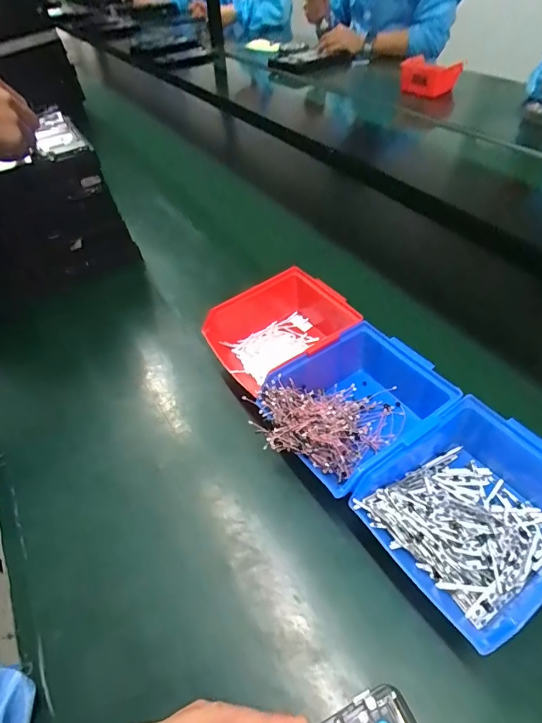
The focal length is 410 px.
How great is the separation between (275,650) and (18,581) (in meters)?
0.209

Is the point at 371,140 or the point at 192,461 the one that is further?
the point at 371,140

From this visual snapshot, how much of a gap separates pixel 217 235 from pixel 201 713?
0.570 metres

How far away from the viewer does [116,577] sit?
33.4cm

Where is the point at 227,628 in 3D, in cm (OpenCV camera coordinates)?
(-3.2, 19.3, 29.8)

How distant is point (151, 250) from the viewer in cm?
65.6

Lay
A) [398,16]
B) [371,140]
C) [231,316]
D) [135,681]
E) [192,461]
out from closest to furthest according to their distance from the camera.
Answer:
1. [135,681]
2. [192,461]
3. [231,316]
4. [398,16]
5. [371,140]

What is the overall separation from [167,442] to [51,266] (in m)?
0.306

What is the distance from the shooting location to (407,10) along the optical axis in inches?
50.10

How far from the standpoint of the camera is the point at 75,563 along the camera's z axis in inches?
13.33

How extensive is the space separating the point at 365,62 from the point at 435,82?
0.397m

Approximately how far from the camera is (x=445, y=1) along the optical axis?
1.185 meters

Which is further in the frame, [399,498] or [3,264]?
[3,264]

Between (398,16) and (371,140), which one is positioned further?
(371,140)

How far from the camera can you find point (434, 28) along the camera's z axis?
123.0 centimetres

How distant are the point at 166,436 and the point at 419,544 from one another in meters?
0.248

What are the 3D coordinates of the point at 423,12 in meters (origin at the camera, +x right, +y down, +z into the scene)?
(0.446, -1.023, 1.206)

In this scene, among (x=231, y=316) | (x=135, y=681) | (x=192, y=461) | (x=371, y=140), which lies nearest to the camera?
(x=135, y=681)

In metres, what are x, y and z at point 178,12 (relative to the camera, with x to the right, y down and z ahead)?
(-0.492, -1.859, 2.193)

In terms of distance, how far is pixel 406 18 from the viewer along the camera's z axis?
1.273 meters

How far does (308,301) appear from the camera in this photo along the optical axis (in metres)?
0.506

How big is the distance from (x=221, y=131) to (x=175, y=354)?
106.1 cm

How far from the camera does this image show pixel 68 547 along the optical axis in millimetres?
344
